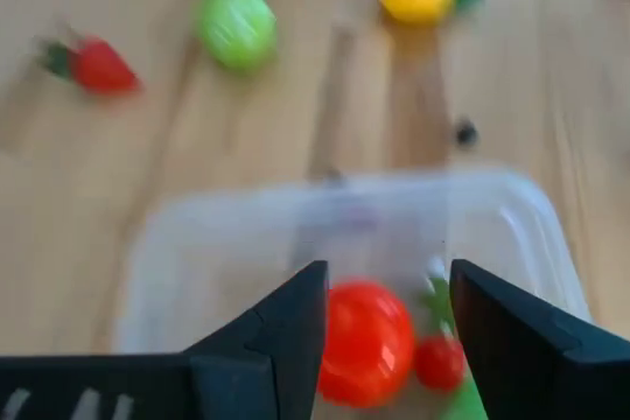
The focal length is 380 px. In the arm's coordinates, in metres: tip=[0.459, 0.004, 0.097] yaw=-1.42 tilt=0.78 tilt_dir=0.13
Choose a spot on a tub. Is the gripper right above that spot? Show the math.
Tub: pixel (351, 233)
Going straight down, the gripper lands at: (378, 309)
Gap right in the image ≈ -0.011 m
Gap up in the image ≈ 0.051 m
Image right, in the arm's axes = (cos(yaw), sin(yaw)) = (cos(-1.42), sin(-1.42)) = (0.150, -0.989)
Image up, in the arm's axes = (-sin(yaw), cos(yaw)) = (0.989, 0.150)
Move = gap right × image right + gap up × image up = -0.011 × (0.150, -0.989) + 0.051 × (0.989, 0.150) = (0.049, 0.019) m
New position = tip + move = (0.459, 0.004) + (0.049, 0.019) = (0.508, 0.023) m
Length of the move = √(0.049² + 0.019²) = 0.053 m
Lined up (within 0.02 m)? 0.053 ≥ 0.02, so no
